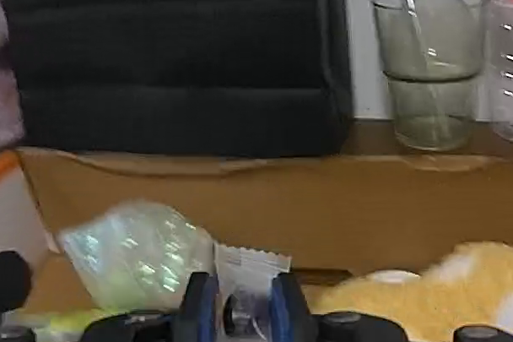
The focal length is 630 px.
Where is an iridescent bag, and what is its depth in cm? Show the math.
Location: (147, 249)
Endpoints: (85, 286), (205, 230)
Apparent size = √((205 - 85)² + (286 - 230)²) = 132 px
Real size ≈ 6.6 cm
Distance from the camera = focal length · real size / apparent size = 630 · 6.6 / 132 = 31.5 cm
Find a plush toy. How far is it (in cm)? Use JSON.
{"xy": [510, 304], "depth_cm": 19.9}
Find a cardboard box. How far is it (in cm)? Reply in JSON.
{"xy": [324, 198], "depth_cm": 30.5}
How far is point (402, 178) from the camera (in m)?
0.29
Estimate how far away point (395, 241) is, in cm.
30.0
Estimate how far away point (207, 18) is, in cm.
42.4
